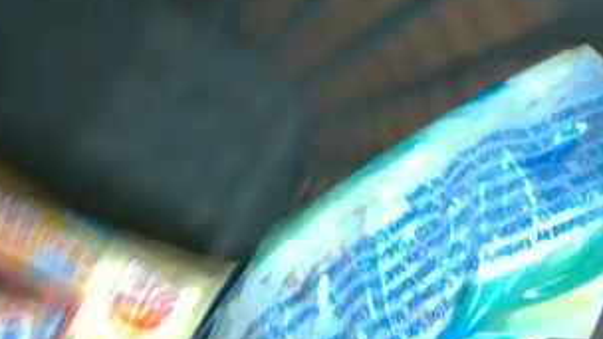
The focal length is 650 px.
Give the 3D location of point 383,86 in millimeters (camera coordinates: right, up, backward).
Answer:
(60, 60, -464)

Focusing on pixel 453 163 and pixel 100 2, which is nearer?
pixel 453 163

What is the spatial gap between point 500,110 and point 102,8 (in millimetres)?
343

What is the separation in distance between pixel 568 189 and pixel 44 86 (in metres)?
0.346

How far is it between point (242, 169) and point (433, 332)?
0.332m

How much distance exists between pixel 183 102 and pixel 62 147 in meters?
0.073

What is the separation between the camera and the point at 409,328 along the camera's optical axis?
67 millimetres

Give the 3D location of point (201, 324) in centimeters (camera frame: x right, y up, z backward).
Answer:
(-5.4, -8.5, -35.8)

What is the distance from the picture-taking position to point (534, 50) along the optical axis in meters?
0.503

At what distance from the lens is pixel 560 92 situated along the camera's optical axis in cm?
7.7

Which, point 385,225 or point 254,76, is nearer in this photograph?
point 385,225

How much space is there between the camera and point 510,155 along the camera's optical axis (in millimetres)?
74

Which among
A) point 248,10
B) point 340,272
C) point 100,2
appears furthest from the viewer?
point 248,10

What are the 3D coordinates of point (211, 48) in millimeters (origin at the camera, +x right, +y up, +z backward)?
(-54, 74, -393)

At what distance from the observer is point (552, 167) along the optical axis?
7.3 centimetres

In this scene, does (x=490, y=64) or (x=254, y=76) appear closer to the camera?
(x=254, y=76)

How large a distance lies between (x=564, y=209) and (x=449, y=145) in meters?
0.015

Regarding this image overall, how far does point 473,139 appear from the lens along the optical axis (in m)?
0.075

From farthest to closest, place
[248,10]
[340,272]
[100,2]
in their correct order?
[248,10]
[100,2]
[340,272]

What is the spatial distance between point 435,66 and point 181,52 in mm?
194

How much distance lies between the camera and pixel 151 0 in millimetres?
385

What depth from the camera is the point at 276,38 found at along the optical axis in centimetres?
44.1

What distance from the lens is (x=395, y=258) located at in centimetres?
7.0
